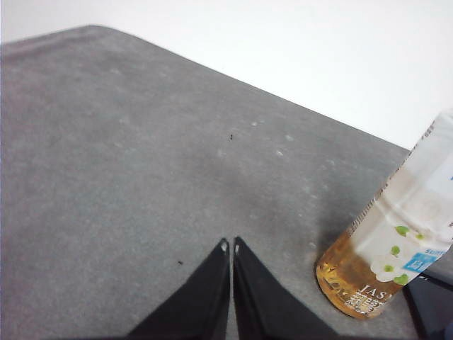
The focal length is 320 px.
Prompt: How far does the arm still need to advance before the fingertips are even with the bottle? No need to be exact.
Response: 9 centimetres

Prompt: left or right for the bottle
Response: right

